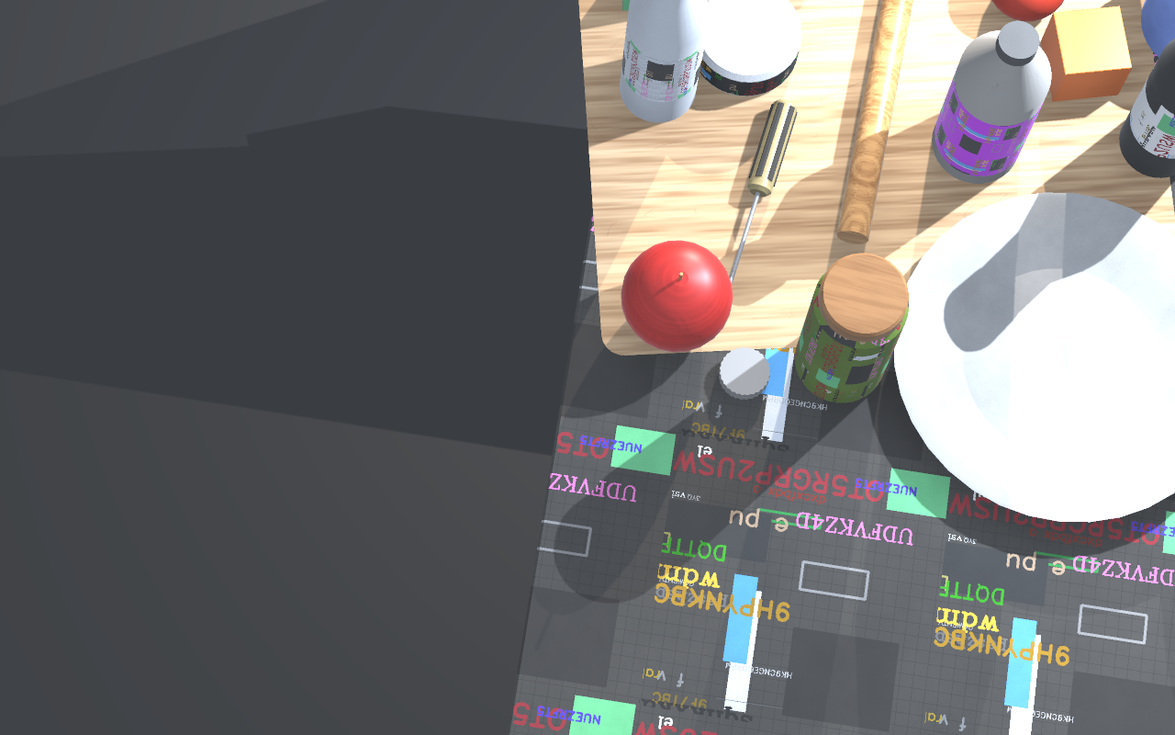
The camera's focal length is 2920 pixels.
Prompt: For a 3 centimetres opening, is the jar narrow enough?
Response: no

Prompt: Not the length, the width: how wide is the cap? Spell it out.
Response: four centimetres

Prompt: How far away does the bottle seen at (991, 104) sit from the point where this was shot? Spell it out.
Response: two hundred fourteen centimetres

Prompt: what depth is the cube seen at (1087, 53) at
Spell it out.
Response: two hundred twenty-five centimetres

